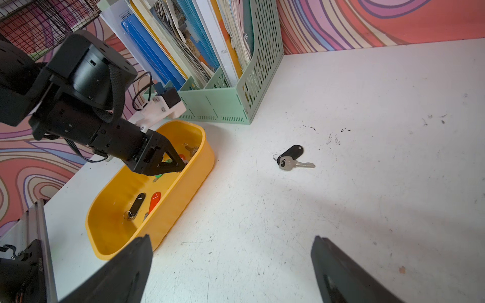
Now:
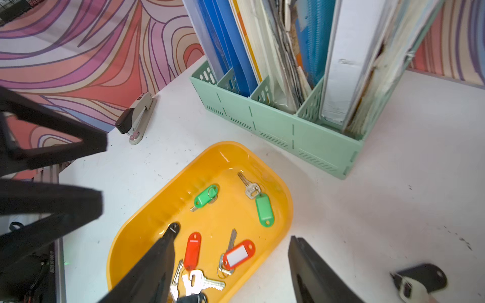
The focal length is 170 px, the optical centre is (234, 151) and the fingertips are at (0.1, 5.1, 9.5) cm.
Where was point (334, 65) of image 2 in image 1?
[221, 56]
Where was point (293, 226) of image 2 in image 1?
[221, 161]
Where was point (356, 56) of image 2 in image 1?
[224, 46]
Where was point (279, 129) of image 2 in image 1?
[203, 105]
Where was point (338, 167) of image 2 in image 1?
[241, 115]
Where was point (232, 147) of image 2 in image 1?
[173, 124]
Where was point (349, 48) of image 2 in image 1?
[220, 43]
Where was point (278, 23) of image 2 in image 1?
[177, 39]
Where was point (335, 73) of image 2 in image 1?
[224, 60]
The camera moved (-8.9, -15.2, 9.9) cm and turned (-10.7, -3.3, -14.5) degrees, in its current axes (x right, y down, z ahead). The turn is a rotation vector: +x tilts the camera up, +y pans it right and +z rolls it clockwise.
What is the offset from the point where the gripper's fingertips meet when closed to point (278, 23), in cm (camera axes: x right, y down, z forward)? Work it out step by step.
In image 1: (177, 39)
Lens distortion: small
With the camera's turn undone = (177, 39) rotated by (10.7, 3.3, 14.5) degrees = (218, -23)
Disparity in x = 218 - 278 = -60 px
Pixels from centre = 218 - 234 = -16 px
Depth = (focal length * move right - pixels from centre * move ahead) / disparity = (170 * (-8.9) - (-16) * 9.9) / (-60) = (-1513 - (-158.4)) / (-60) = -1354.6 / (-60) = 22.6 cm
Right of the camera ≈ 5.9 cm
Down from the camera ≈ -16.0 cm
Offset = (right, down, depth) - fingertips = (5.9, -16.0, 22.6) - (0.1, 5.1, 9.5) = (5.8, -21.1, 13.1) cm
Is that point where the fingertips would close? no
